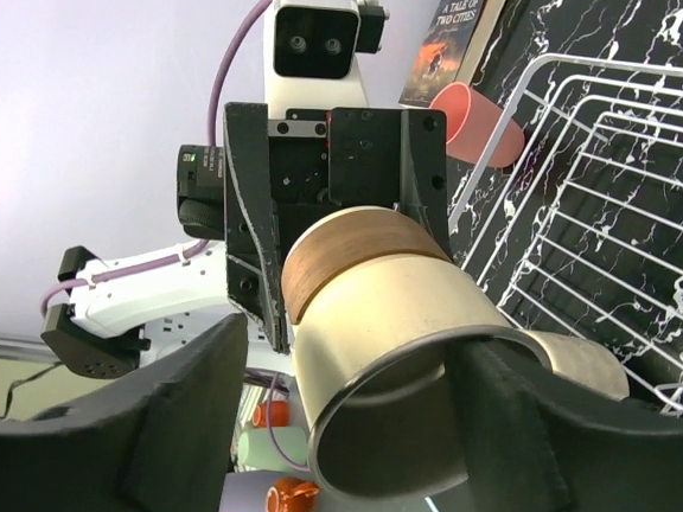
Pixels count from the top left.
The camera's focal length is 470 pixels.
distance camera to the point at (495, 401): 92 millimeters.
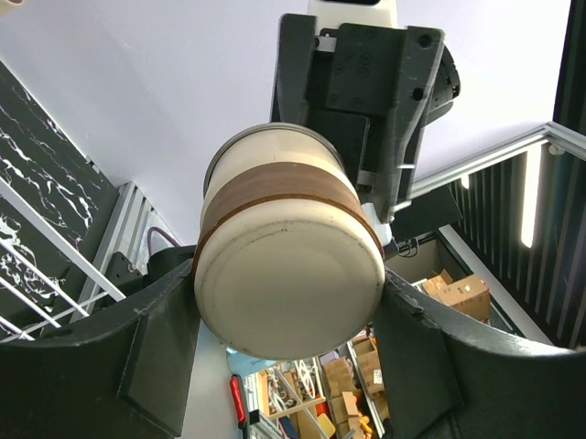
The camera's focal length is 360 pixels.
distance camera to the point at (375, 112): 212 millimeters.
